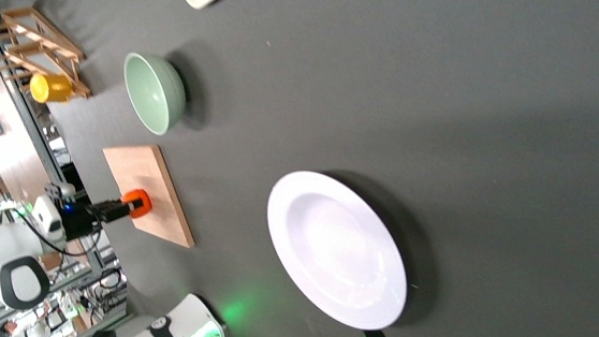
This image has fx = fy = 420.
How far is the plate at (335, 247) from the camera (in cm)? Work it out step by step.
Actual size ≈ 21.5 cm
Edges: (282, 177), (391, 322)
Size in pixels = √((391 - 282)² + (322 - 177)²) = 181 px
Distance from the camera = focal length · actual size / size in pixels = 420 · 21.5 / 181 = 49.9 cm
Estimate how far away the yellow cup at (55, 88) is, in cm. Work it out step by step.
Actual size ≈ 9.9 cm
Edges: (30, 88), (72, 88)
Size in pixels = 72 - 30 = 42 px
Distance from the camera = focal length · actual size / size in pixels = 420 · 9.9 / 42 = 99.0 cm
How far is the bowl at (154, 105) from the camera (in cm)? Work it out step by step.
Actual size ≈ 12.4 cm
Edges: (137, 54), (173, 125)
Size in pixels = √((173 - 137)² + (125 - 54)²) = 80 px
Distance from the camera = focal length · actual size / size in pixels = 420 · 12.4 / 80 = 65.1 cm
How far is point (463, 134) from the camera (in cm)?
36.2
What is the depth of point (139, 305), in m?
1.599
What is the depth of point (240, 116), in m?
0.596
